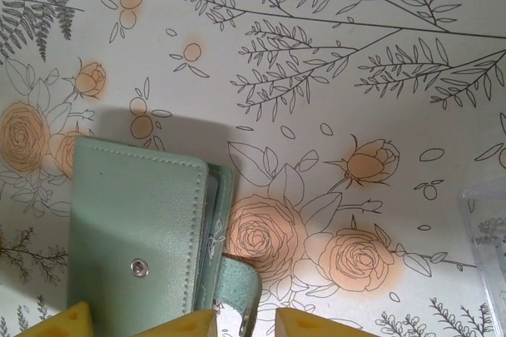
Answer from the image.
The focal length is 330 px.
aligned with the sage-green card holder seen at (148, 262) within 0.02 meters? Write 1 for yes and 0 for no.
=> 0
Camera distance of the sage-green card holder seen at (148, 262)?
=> 0.139 meters
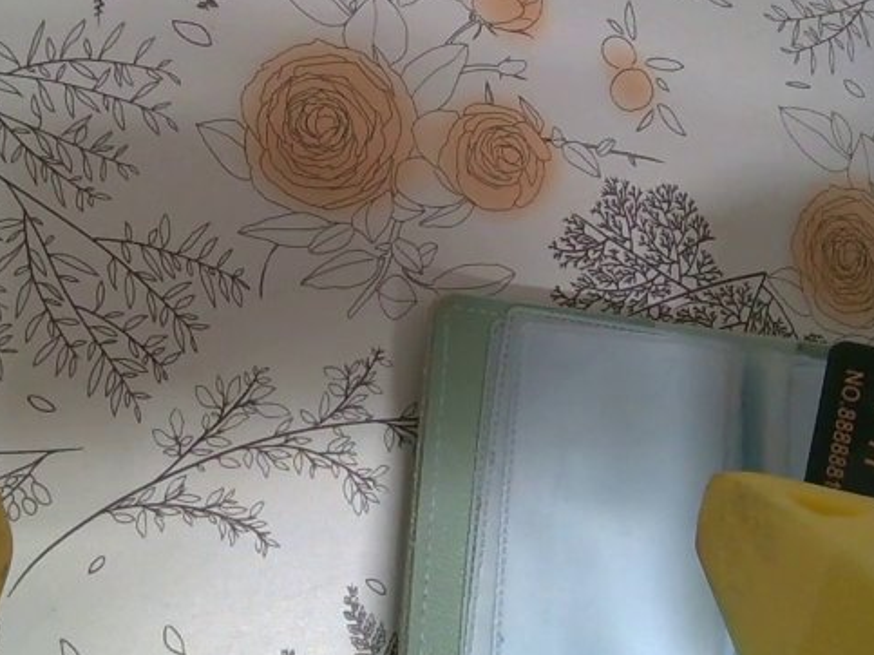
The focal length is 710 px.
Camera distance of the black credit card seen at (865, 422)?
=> 0.162 meters
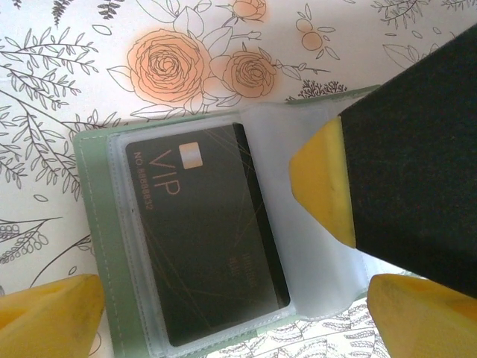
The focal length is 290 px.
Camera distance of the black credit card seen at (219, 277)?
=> 0.125 meters
